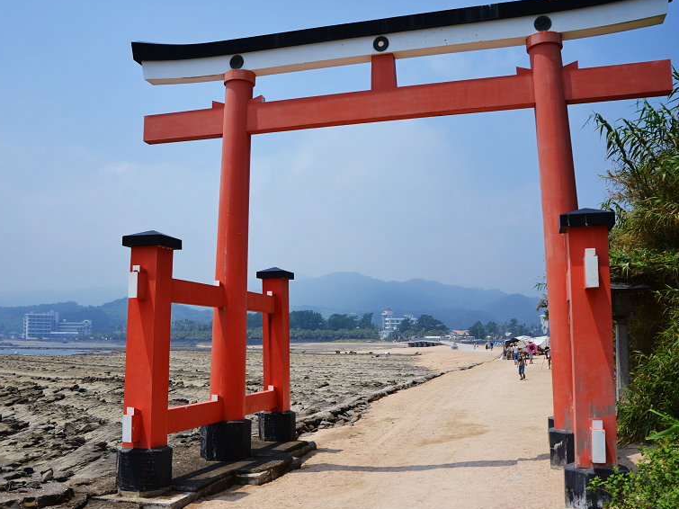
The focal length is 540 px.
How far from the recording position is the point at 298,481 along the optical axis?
7.14 m

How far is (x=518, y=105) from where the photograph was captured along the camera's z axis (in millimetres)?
7568

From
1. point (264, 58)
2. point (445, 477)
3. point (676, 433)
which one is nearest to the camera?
point (676, 433)

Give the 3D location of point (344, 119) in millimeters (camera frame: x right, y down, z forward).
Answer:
(69, -1993, 7972)

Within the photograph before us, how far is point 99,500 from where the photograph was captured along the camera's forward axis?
5.77 meters

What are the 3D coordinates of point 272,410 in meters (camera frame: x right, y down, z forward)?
(-1.14, 2.64, 9.07)

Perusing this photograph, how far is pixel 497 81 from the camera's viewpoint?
7.61 m

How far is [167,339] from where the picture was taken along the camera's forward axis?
20.9ft

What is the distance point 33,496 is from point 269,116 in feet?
19.2

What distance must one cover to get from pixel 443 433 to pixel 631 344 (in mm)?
3867

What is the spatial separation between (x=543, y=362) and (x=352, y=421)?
85.1 feet

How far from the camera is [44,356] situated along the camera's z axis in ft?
176

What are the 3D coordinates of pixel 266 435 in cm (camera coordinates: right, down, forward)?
(-124, 306, 903)

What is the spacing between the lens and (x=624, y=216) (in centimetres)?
976

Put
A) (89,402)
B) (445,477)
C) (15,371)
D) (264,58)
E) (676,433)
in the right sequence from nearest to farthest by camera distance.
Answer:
(676,433)
(445,477)
(264,58)
(89,402)
(15,371)

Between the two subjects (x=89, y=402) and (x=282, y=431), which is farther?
(x=89, y=402)

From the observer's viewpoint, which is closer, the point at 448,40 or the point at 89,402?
the point at 448,40

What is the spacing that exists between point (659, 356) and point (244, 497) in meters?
5.81

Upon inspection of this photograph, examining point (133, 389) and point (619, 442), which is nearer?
point (133, 389)

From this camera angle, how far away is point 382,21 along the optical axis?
315 inches

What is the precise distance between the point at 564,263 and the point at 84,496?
6397mm

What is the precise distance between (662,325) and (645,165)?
250 centimetres

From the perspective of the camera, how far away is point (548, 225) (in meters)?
7.30
